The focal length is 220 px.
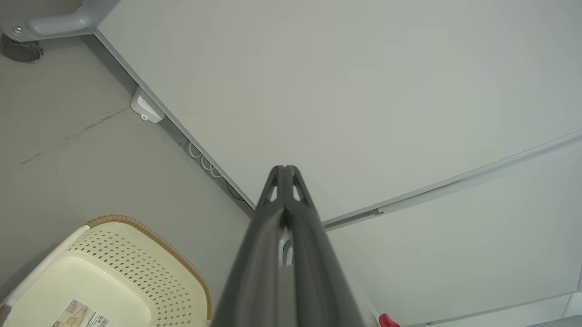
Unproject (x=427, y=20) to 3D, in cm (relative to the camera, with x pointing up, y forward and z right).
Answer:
(32.0, 51.2, 32.5)

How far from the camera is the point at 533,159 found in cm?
69.8

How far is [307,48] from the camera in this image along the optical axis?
56.1cm

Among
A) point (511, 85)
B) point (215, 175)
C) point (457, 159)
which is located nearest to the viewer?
point (511, 85)

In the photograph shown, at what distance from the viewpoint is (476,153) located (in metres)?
0.70

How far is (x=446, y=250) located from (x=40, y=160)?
137.7cm

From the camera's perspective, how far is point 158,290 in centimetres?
45.8

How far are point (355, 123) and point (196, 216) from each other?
1.864 feet

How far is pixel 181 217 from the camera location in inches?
25.58

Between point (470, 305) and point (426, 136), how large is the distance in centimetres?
128.3

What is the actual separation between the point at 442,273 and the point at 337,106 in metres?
1.06

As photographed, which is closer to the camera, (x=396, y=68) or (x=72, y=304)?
(x=72, y=304)

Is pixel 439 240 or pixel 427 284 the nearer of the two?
pixel 439 240

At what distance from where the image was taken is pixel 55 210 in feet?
1.31

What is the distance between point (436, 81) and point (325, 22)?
1.099 ft

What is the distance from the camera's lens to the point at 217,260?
701 millimetres

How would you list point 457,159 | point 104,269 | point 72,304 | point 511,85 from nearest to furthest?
point 72,304 → point 104,269 → point 511,85 → point 457,159

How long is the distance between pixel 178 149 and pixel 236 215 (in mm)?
330

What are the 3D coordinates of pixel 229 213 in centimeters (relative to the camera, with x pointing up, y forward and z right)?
(-21.9, 84.9, -22.7)

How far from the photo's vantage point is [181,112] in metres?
0.67

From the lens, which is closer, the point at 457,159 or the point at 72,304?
the point at 72,304

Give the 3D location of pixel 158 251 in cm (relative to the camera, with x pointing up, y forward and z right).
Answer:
(-18.0, 41.5, -24.7)

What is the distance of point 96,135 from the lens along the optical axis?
52.7 cm
